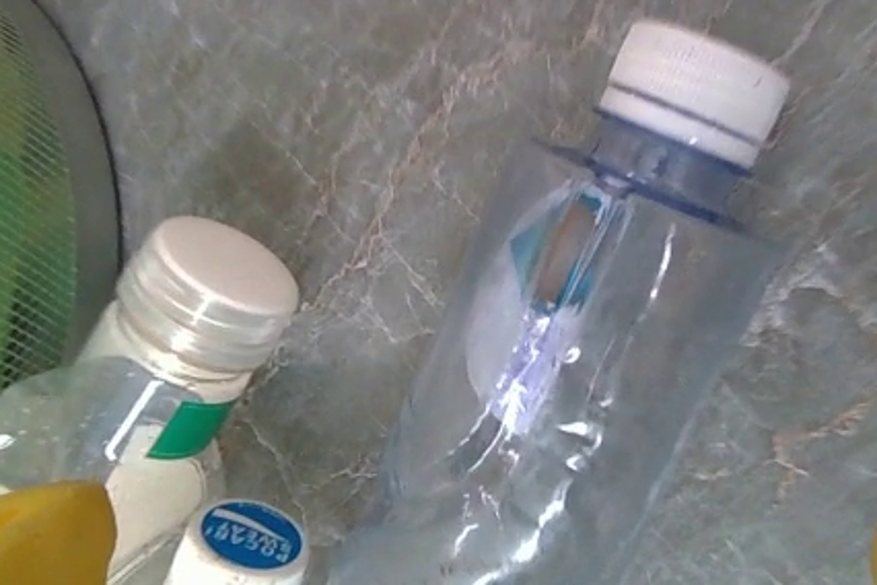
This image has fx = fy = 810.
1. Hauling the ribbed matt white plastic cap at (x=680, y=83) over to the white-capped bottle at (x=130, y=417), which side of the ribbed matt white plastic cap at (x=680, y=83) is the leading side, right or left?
Left
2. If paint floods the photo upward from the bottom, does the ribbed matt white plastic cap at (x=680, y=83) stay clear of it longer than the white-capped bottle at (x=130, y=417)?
Yes
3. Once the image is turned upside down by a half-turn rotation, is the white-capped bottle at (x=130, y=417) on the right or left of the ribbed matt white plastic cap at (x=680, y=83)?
Right
